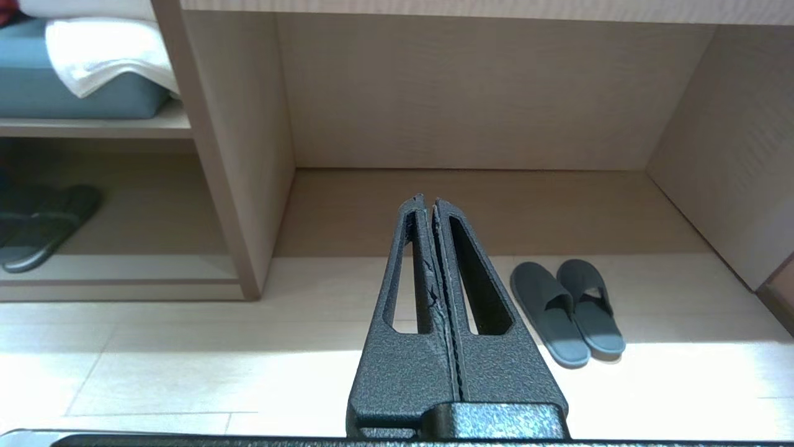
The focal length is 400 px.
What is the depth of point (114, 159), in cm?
115.3
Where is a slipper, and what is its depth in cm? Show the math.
Position in the image: (544, 298)
Opposite edges: (522, 263), (585, 364)
Size in pixels = √((585 - 522)² + (364 - 263)²) = 119 px
True size ≈ 26.2 cm
Distance = focal length · true size / size in pixels = 400 · 26.2 / 119 = 88.1 cm
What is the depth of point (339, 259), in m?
1.003
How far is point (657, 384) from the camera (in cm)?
78.0
